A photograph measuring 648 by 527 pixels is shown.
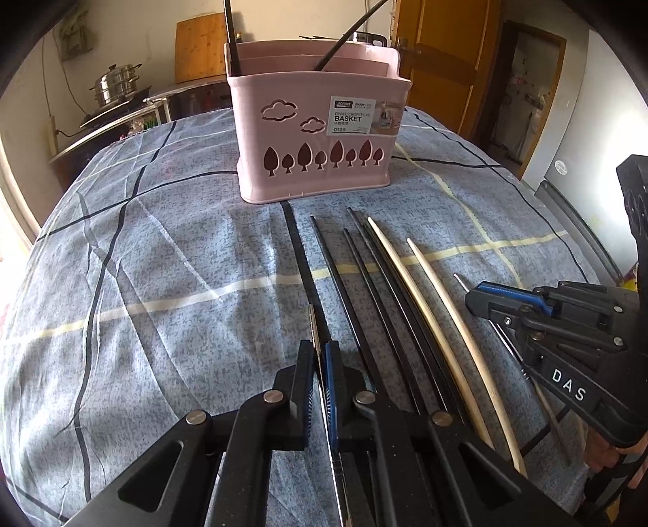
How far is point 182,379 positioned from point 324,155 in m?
0.19

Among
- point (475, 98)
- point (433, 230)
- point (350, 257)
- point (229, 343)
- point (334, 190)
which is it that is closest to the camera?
point (229, 343)

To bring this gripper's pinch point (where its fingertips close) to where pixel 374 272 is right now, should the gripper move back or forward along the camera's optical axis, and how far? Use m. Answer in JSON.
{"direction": "forward", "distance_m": 0.029}

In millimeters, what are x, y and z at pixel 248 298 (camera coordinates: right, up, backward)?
(-42, -9, -141)

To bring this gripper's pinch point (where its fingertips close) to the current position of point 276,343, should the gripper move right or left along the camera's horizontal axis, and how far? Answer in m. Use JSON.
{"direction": "left", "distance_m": 0.023}

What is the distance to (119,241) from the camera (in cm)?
16.4

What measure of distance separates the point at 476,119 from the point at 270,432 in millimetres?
2066

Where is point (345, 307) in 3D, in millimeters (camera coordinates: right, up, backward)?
(14, -14, -141)

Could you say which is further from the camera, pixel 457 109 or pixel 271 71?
pixel 457 109

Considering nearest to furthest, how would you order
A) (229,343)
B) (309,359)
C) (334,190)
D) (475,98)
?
(309,359) < (229,343) < (334,190) < (475,98)

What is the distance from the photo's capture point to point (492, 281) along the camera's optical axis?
0.527 feet

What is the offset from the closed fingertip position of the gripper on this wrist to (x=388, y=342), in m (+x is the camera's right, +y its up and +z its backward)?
(0.037, 0.002, -0.001)

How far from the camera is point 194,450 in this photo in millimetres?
52

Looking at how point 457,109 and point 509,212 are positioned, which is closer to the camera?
point 509,212

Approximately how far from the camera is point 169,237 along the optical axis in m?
0.17

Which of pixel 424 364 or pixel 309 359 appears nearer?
pixel 309 359

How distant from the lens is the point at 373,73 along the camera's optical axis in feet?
0.54

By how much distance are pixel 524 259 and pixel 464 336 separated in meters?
0.13

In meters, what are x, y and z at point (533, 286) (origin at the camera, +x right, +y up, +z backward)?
(0.190, -0.003, -0.162)

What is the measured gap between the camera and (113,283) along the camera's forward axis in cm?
13.9

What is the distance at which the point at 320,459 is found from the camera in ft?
0.31

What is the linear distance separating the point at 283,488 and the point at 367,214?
0.19m

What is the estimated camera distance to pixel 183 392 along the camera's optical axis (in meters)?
0.11

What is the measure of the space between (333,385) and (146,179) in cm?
30.0

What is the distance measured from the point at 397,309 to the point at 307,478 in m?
0.11

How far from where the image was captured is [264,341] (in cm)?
12.7

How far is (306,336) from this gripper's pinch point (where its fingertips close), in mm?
10
